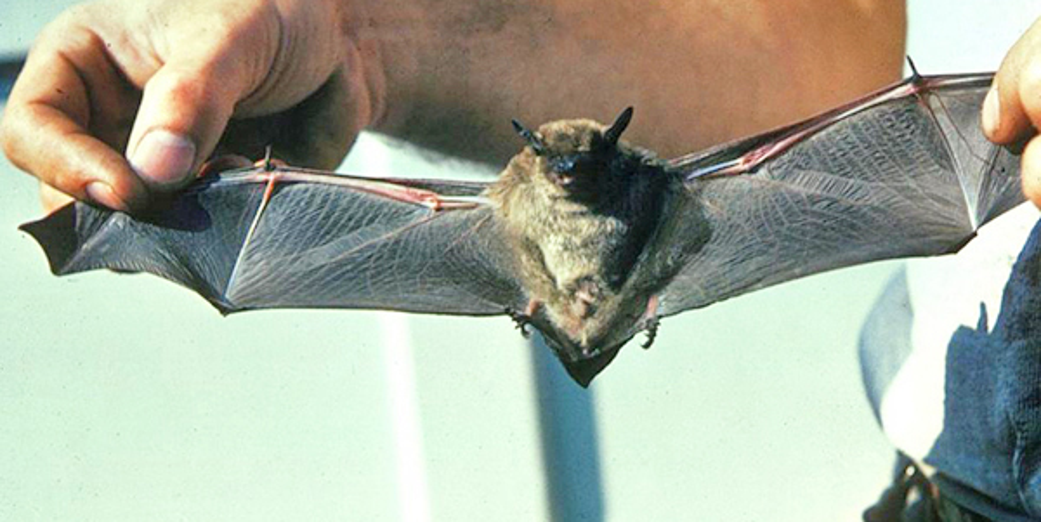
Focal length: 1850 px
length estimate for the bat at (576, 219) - 27 cm.
